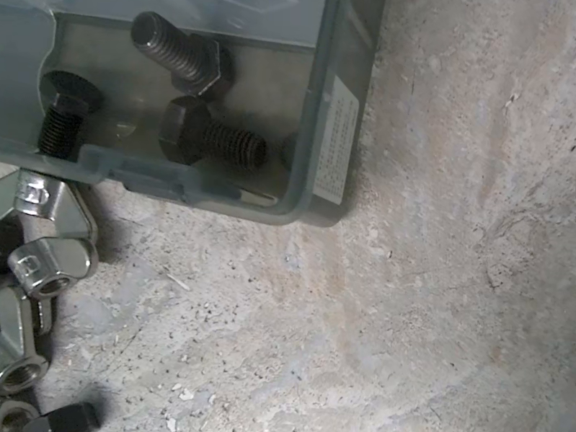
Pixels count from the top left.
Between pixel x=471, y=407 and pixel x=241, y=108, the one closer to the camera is pixel x=471, y=407.
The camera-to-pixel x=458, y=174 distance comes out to 17 centimeters.
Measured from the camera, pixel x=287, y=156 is 20 centimeters away.
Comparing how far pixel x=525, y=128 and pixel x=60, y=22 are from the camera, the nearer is pixel x=525, y=128.
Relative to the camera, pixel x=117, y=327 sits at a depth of 23 centimeters.
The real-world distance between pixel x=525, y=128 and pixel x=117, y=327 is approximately 18 centimeters.
